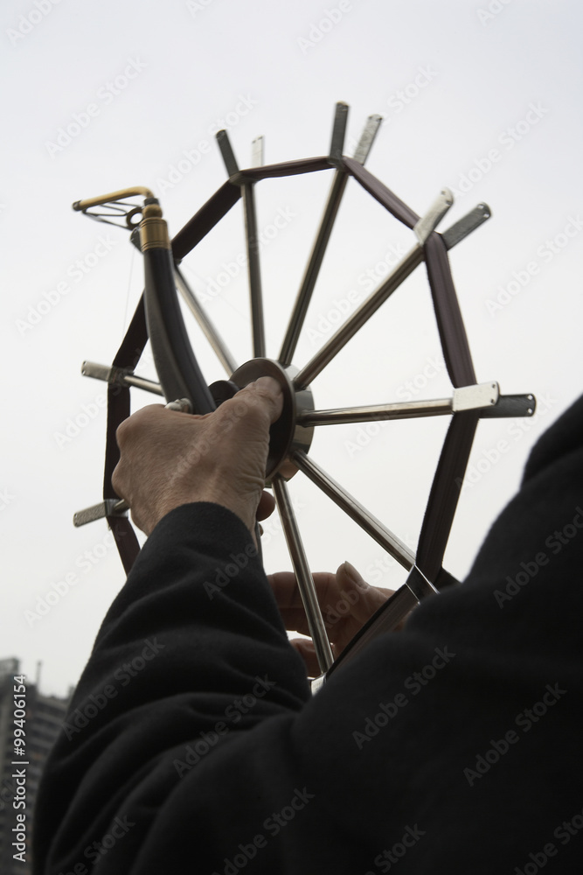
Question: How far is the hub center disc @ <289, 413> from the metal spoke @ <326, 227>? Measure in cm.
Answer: The real-world distance between the hub center disc @ <289, 413> and the metal spoke @ <326, 227> is approximately 12.5 cm.

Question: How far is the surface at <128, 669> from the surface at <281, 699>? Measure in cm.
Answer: The real-world distance between the surface at <128, 669> and the surface at <281, 699> is approximately 5.9 cm.

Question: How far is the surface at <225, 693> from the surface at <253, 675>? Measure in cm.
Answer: The real-world distance between the surface at <225, 693> and the surface at <253, 675> is approximately 1.3 cm.

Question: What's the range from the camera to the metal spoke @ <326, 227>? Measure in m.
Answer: From the viewpoint of this photo, the metal spoke @ <326, 227> is 0.728 m away.

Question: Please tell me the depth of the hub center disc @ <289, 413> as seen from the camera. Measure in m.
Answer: The camera is separated from the hub center disc @ <289, 413> by 0.684 m.

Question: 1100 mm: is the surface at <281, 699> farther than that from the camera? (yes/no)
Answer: no

